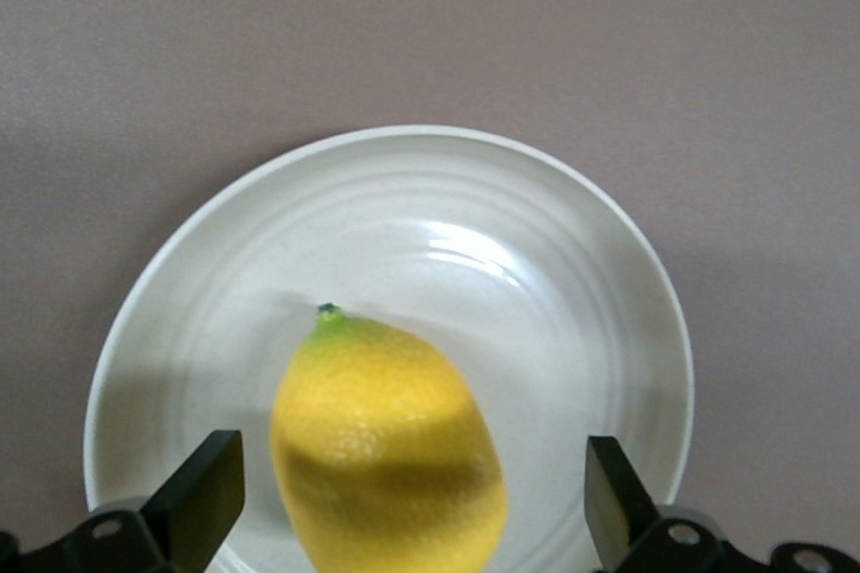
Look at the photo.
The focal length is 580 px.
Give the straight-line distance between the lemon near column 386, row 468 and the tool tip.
Around 24 millimeters to the lemon near column 386, row 468.
